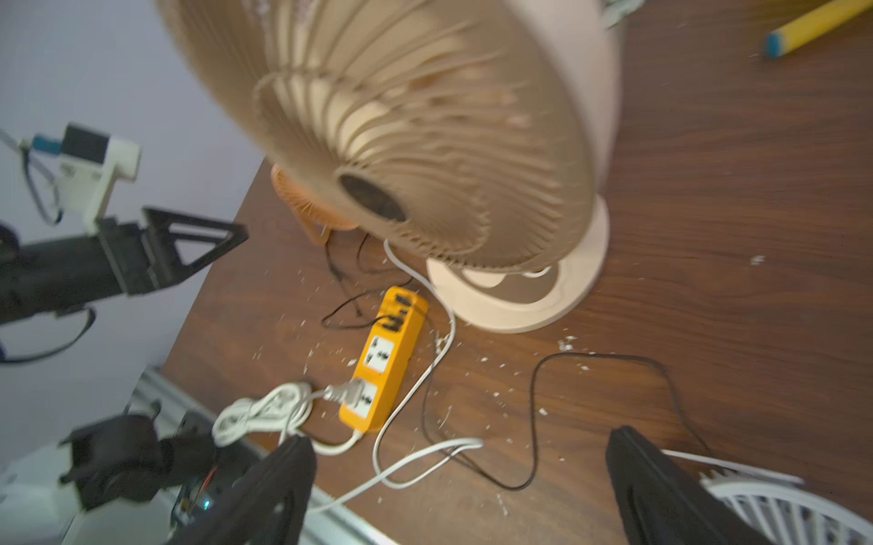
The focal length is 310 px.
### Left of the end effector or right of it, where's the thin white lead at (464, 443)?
right

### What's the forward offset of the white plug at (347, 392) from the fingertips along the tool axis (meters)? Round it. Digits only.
0.19

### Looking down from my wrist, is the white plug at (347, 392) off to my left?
yes

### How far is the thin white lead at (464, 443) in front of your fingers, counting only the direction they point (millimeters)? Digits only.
149

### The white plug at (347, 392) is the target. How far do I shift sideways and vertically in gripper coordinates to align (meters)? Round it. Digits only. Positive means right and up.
[-0.11, -0.18]

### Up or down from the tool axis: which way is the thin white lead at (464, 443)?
down

